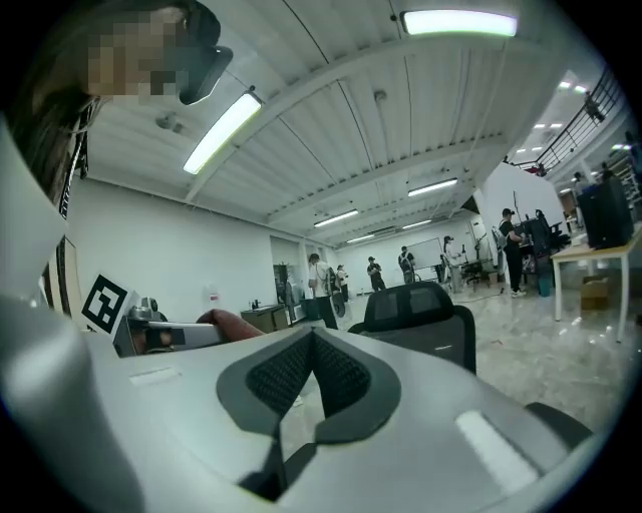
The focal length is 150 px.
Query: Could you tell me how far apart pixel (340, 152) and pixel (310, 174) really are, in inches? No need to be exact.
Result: 27 in.
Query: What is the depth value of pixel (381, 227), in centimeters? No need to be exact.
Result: 511 cm.
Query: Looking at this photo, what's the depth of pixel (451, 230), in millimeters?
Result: 4356 mm.
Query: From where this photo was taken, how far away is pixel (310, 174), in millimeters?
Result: 2573 mm.
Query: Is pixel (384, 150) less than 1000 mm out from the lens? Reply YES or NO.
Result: NO.
